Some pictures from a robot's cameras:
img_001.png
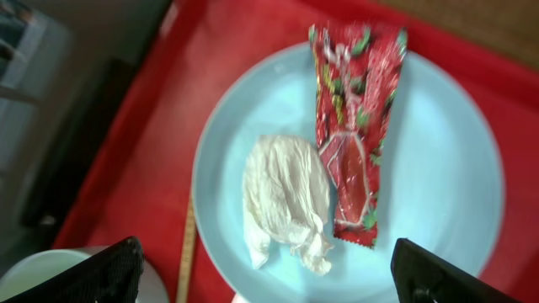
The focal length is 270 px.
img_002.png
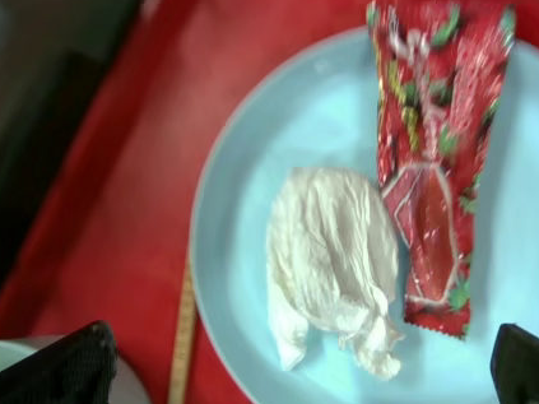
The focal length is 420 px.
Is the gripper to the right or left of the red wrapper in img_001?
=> left
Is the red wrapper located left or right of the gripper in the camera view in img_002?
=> right
